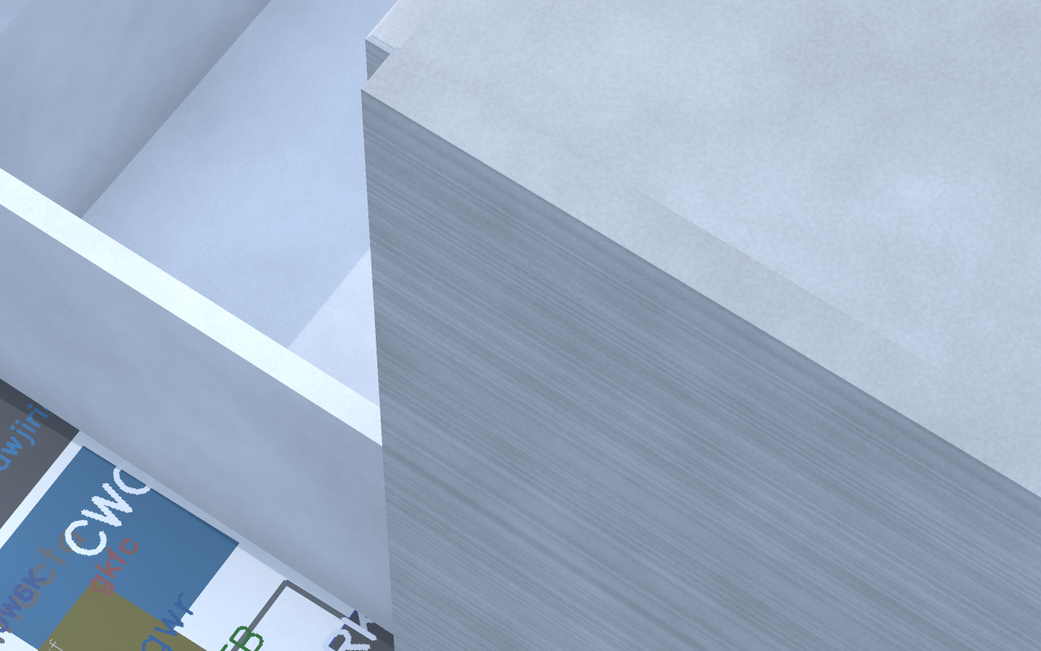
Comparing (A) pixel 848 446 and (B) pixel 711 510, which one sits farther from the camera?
(B) pixel 711 510

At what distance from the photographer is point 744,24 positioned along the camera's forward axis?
594mm

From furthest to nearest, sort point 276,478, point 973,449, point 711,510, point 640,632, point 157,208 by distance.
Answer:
point 157,208
point 276,478
point 640,632
point 711,510
point 973,449

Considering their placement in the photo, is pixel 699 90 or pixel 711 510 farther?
pixel 711 510

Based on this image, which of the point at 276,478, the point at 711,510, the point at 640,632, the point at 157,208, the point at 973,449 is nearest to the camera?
the point at 973,449

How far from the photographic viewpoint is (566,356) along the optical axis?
62.1 cm

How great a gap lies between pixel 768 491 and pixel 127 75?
0.344m

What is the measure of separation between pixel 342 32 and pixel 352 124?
0.103ft

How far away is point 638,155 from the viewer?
58.0 centimetres

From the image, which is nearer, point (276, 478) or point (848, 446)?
point (848, 446)

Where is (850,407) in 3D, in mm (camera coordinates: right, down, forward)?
(57, 14, 566)

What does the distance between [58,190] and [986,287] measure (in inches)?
15.63

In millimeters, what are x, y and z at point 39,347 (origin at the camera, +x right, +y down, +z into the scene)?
(-128, 6, 866)

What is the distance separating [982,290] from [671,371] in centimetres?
6.2

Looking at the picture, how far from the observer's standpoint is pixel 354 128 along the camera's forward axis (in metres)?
0.943

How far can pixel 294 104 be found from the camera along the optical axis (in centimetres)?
94.7

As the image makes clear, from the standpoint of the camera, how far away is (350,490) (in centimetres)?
80.7

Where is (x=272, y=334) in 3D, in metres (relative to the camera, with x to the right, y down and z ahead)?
(-0.069, 0.002, 0.911)

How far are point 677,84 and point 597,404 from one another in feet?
0.240

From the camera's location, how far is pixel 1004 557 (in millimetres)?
574

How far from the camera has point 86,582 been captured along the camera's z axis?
891 millimetres

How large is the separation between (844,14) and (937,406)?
0.266ft

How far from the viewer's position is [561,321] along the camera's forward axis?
610 millimetres
